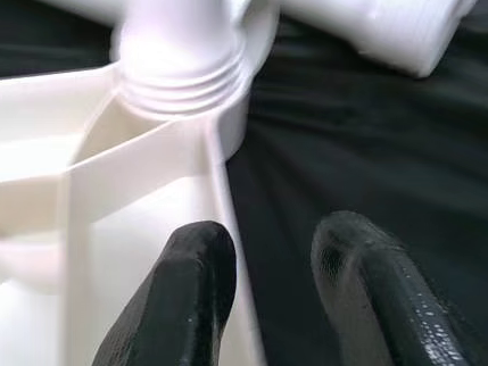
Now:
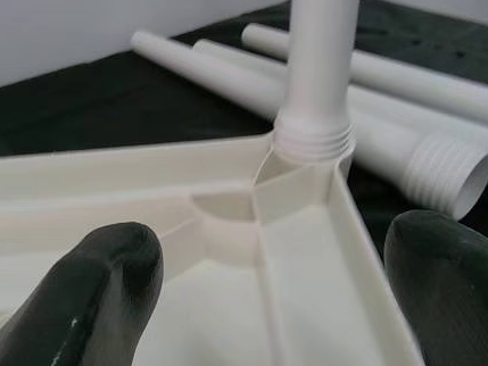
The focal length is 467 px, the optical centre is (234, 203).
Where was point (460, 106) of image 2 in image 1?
out of view
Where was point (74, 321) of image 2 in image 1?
on the gripper
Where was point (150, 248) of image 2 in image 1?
on the gripper
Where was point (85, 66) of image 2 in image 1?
out of view
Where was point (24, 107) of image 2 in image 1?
out of view
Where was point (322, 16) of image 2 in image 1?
out of view
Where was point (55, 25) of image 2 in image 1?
out of view
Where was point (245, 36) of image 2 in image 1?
out of view
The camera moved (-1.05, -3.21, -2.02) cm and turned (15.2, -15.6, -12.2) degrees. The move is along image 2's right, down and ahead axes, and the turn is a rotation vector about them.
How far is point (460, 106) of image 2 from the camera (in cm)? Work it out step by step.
Same point in image 1: out of view, so can't triangulate
Depth ≈ 35.8 cm
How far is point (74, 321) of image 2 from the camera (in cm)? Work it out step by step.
Same point in image 1: it moves with the camera, so can't triangulate
Depth ≈ 6.2 cm
